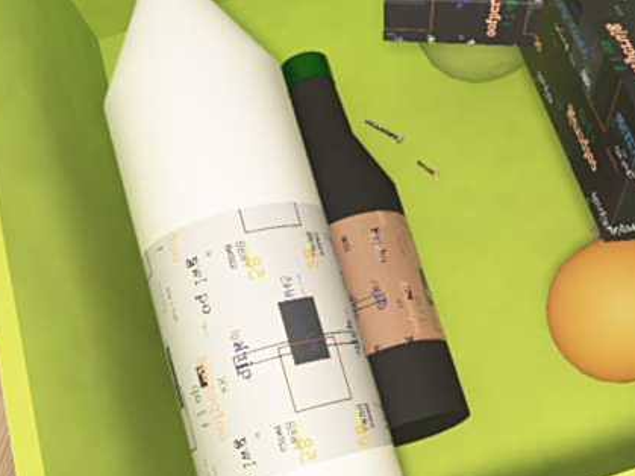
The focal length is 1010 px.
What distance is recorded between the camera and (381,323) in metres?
0.517

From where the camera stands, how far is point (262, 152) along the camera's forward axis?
1.503 feet

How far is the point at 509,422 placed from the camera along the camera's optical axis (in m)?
0.547

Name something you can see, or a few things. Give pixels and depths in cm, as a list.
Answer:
- bottle (376, 263): 53.0 cm

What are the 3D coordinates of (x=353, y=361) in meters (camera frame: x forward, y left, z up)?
(0.445, -0.016, -0.055)

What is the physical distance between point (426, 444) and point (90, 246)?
0.208 m

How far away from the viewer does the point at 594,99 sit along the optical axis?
1.370 feet

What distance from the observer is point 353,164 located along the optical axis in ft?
1.827

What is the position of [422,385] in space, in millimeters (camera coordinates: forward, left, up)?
(504, -53, -74)

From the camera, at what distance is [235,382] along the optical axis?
42.7cm

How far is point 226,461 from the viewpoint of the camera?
42.5 cm

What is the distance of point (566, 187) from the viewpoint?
59.1 centimetres
